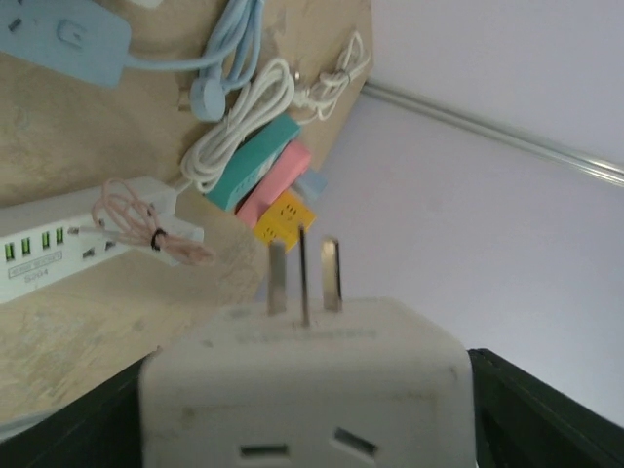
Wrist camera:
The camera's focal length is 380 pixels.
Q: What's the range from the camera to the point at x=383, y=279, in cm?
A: 79.7
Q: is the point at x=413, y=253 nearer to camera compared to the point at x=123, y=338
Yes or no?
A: No.
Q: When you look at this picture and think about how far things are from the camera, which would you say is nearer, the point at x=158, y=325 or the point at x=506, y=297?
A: point at x=158, y=325
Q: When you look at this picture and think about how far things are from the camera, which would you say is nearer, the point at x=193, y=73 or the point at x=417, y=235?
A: point at x=193, y=73
